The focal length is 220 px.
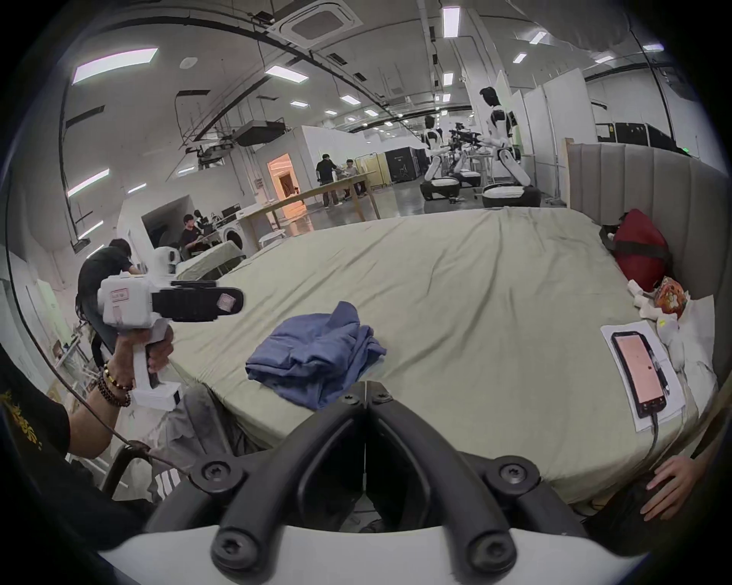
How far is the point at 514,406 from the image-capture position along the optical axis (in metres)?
0.209

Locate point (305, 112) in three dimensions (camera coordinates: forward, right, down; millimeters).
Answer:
(5883, -2227, -6607)

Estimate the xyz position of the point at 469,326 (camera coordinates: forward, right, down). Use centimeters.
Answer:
(35.2, 18.3, 6.0)

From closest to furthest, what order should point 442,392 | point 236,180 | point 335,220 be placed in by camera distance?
1. point 442,392
2. point 335,220
3. point 236,180

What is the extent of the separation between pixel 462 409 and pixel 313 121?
927.2cm

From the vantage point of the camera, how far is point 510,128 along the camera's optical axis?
1.485 meters

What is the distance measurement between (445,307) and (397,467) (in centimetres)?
38.5

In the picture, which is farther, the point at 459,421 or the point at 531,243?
the point at 531,243

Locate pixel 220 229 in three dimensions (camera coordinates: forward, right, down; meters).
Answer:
(2.623, -2.143, -0.930)

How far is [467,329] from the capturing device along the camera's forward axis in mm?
347

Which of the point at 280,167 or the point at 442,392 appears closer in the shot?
the point at 442,392

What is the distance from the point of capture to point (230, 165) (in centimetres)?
601.2

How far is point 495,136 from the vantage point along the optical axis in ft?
5.340

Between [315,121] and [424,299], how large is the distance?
904.7cm

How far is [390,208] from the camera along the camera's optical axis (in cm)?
396.0

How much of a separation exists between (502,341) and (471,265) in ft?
0.891

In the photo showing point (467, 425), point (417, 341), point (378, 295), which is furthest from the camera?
point (378, 295)

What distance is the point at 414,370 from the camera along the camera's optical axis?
309 mm

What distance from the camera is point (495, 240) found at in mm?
611

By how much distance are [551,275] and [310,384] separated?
55.8cm

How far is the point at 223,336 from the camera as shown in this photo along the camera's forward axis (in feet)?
1.727

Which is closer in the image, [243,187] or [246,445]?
[246,445]

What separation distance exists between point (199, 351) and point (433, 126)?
420.8 cm
